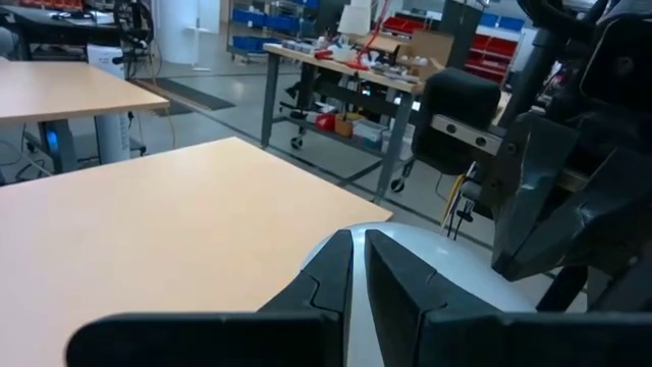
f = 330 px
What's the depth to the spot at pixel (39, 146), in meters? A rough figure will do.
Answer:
About 1.95 m from the camera.
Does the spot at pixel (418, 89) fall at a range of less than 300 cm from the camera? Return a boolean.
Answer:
True
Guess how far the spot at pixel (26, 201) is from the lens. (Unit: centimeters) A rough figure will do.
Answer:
It's roughly 74 cm from the lens.
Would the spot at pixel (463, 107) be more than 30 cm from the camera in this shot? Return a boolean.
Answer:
False
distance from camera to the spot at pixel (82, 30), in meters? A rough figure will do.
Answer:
Estimated at 1.69 m.
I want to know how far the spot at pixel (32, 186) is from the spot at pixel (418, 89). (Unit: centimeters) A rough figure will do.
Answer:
Straight line: 186 cm.
